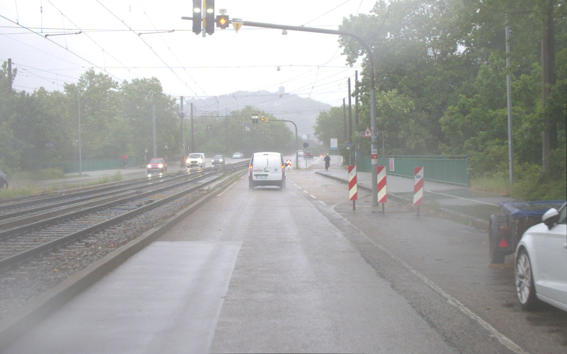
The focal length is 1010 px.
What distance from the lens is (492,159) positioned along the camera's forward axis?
144ft

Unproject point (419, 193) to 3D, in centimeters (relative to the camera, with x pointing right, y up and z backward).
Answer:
(370, -52, -2713)

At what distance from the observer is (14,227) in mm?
22229

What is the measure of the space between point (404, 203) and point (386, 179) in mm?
4290

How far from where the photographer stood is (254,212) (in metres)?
26.4

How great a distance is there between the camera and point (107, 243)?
17197 mm

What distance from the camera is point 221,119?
103 feet

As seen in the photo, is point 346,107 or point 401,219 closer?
point 401,219

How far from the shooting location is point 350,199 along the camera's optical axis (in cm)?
2932

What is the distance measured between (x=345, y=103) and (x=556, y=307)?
17747 mm

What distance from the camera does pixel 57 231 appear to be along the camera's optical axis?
2109 cm

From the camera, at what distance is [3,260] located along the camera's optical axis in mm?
15196

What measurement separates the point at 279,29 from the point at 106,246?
16.0m

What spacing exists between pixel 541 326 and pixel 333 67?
19014 millimetres

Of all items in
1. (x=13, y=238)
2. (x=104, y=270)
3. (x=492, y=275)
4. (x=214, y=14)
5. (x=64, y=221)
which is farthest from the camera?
(x=214, y=14)

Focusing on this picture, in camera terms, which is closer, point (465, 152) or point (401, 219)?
point (401, 219)

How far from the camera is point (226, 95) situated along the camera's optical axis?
3147 centimetres

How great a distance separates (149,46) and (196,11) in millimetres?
1798

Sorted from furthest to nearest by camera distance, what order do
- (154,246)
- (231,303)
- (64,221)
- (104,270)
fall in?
(64,221) → (154,246) → (104,270) → (231,303)

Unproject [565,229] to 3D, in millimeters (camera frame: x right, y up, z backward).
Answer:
(2571, -506, -9158)

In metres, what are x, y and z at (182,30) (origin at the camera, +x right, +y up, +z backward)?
(-3.05, 4.36, -31.06)

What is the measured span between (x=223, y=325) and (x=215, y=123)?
22663mm

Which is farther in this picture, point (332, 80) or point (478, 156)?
point (478, 156)
